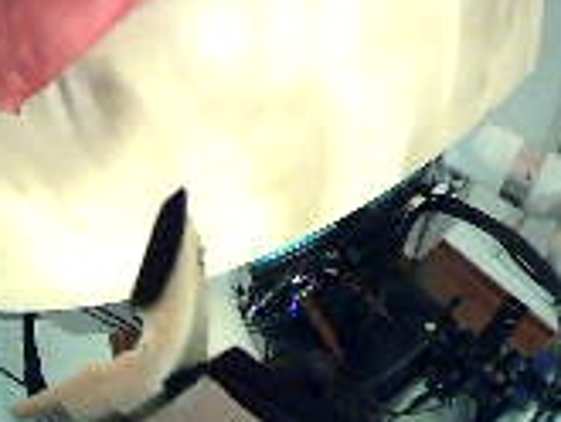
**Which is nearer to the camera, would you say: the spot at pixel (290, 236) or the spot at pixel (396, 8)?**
The spot at pixel (396, 8).

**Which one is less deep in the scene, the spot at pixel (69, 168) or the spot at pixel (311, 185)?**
The spot at pixel (69, 168).

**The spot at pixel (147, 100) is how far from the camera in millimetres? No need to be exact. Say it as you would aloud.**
One hundred seven millimetres.

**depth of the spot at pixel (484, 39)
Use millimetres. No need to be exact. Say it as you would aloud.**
Two hundred thirteen millimetres.

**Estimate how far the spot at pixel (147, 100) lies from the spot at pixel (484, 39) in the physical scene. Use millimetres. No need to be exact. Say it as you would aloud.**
Three hundred fifty-five millimetres.

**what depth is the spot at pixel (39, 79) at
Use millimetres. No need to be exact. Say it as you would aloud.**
Seventy millimetres.

